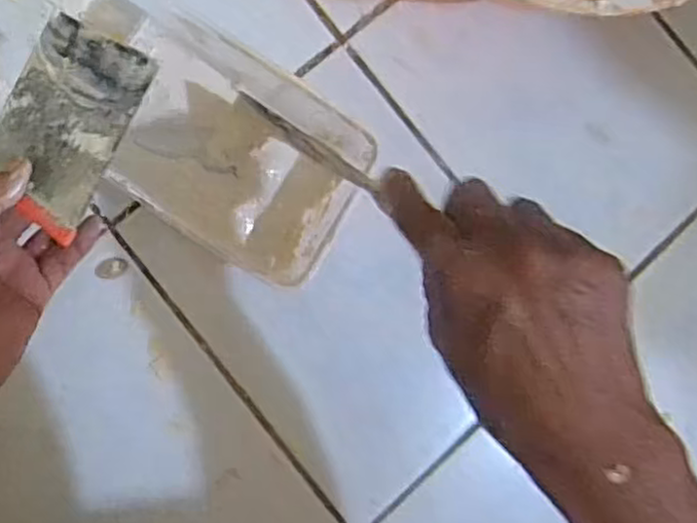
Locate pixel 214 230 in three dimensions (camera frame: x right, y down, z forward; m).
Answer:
(-0.087, -0.020, 0.448)

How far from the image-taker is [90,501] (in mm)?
443

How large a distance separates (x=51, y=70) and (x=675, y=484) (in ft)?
1.04

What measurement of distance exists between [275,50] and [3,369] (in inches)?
10.47

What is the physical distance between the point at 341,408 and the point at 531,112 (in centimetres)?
24.2

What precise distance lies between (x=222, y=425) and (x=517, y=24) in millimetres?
337

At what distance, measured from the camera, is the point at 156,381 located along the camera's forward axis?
442 mm

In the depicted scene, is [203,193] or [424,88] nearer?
[203,193]

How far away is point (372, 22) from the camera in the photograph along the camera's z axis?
0.48 m

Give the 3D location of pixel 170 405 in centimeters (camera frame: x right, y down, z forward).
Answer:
(-11.3, 8.9, 44.4)

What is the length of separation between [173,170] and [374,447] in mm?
228

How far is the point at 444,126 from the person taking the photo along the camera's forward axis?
508 mm

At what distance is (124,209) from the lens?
1.425 feet

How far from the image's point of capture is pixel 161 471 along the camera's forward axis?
1.475ft

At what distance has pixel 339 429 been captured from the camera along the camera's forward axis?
512 mm

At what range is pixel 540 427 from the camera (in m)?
0.30

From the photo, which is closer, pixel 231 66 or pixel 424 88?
pixel 231 66

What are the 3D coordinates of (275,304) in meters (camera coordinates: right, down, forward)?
(-0.053, 0.027, 0.487)

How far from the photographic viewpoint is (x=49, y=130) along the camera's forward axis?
334 mm

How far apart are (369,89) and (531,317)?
237mm
